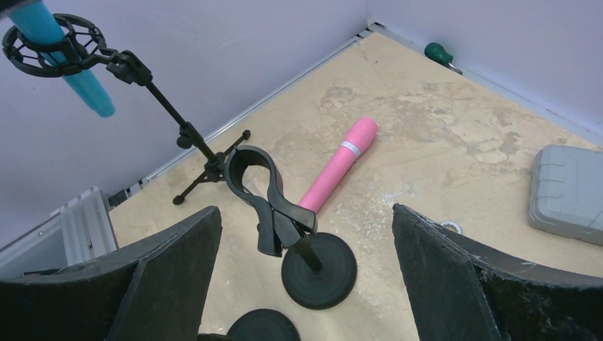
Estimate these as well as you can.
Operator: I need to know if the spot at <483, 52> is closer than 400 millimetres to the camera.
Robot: No.
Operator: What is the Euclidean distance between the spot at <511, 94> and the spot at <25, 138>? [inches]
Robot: 33.0 inches.
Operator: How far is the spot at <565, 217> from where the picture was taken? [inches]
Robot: 14.5 inches.
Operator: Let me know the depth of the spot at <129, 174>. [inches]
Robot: 26.2 inches.
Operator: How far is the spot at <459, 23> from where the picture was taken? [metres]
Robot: 0.564 metres.
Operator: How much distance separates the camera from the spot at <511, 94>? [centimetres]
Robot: 53.7 centimetres.
